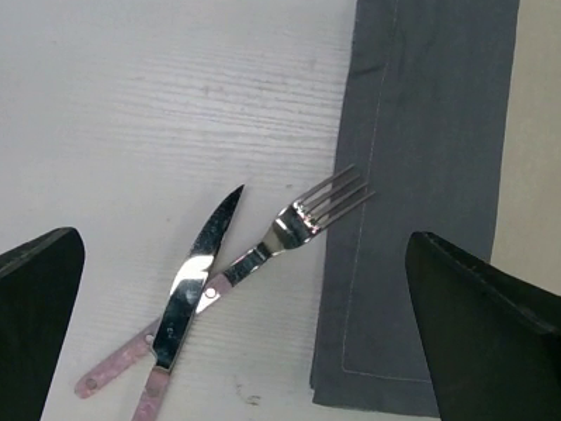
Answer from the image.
If the picture loses rows of pixels from its top, does the knife at column 189, row 304 outlast the fork at column 305, row 216?
Yes.
If something is placed just left of the fork at column 305, row 216 in the picture, is it on the side of the fork at column 305, row 216 that faces the knife at column 189, row 304?
Yes.
If this photo were printed on thin paper and viewed through the back against a light, would the fork at column 305, row 216 appear to the right or left of the knife at column 189, row 304?
Left.
